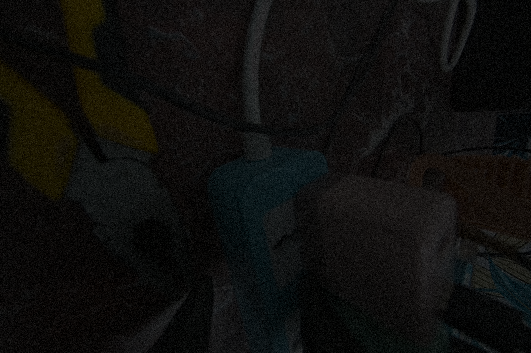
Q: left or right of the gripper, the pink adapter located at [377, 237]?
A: right
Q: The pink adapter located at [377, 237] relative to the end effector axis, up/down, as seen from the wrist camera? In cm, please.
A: 3.2 up
